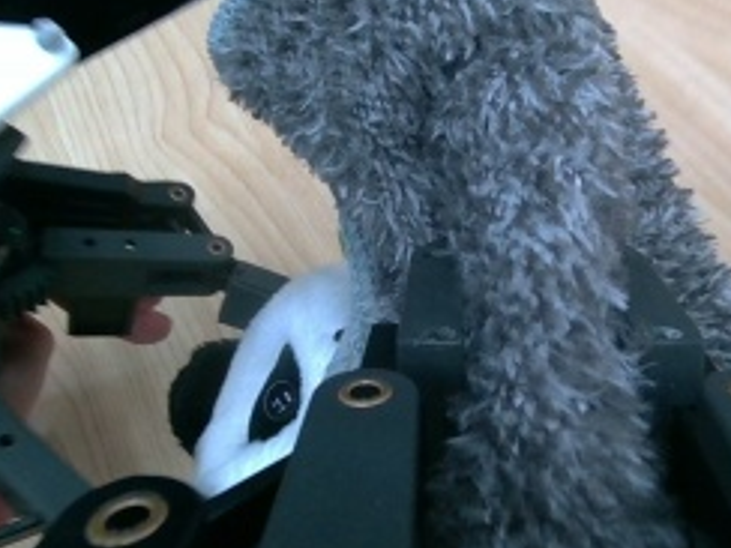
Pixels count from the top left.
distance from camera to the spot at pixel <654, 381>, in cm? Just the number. 7.3
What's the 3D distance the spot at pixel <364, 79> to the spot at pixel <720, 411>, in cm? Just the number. 7.2
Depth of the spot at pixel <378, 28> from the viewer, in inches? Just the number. 4.0
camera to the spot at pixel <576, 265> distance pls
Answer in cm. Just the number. 7.8
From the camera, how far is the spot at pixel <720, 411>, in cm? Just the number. 6.4
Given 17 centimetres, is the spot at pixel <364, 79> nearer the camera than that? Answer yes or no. Yes.
